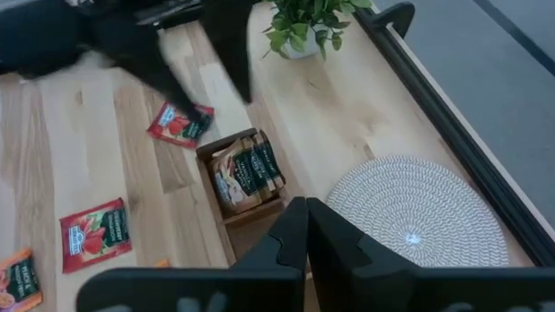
Could you work out the distance between the pale tea sachet at (245, 173) and point (432, 117)? A rough figure will do. 265 millimetres
From where this photo was taken, how far away is the pale tea sachet at (245, 173)? A rough figure will do. 288 millimetres
Depth estimate for point (425, 195), please. A rough figure will do. 336 millimetres
How much distance separates the camera from point (374, 255)? A rough figure will do. 63 millimetres
Which one is closer up, point (9, 98) or point (444, 259)? Point (444, 259)
Compare point (487, 48) with point (173, 79): which one is closer to the camera? Point (173, 79)
Checking: how far is point (432, 117) from my camera right now? A rough figure will do. 386 millimetres
